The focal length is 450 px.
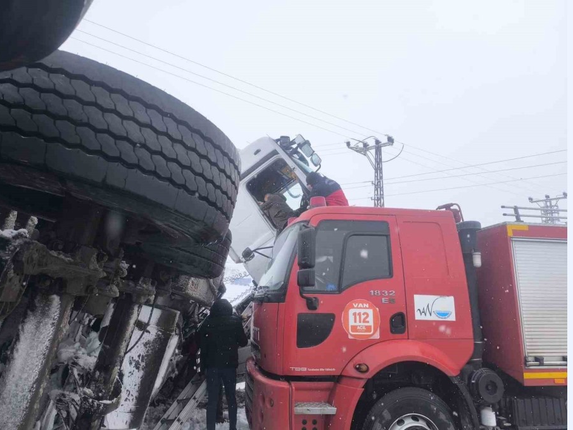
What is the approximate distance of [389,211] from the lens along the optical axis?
3625 millimetres

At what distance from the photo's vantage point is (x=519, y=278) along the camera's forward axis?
11.7ft

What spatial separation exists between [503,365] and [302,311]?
174 cm

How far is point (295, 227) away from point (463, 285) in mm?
1392

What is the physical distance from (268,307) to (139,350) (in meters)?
1.10

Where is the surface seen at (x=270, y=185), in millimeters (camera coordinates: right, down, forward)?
(-254, -465, 7134)

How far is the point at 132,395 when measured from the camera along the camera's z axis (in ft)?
9.47

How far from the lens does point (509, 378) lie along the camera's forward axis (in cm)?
365

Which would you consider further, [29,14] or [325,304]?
[325,304]

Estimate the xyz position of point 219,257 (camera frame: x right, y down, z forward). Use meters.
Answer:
(-0.44, 0.28, 2.95)

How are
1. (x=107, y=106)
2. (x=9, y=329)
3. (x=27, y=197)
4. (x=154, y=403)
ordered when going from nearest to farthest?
(x=107, y=106), (x=9, y=329), (x=27, y=197), (x=154, y=403)

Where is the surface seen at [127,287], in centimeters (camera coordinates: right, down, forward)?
(-82, 37, 229)

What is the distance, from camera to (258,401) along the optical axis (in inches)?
136

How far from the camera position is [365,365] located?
10.3 feet

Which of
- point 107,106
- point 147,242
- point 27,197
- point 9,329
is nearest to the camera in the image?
point 107,106

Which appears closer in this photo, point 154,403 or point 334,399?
point 334,399

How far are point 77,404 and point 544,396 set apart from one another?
344 cm

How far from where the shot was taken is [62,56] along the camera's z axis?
4.24ft

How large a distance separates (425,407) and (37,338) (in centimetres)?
266

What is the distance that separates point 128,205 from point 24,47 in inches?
23.3

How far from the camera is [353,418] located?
10.9 feet

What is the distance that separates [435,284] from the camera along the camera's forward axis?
345 centimetres

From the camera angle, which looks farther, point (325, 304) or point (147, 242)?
point (325, 304)
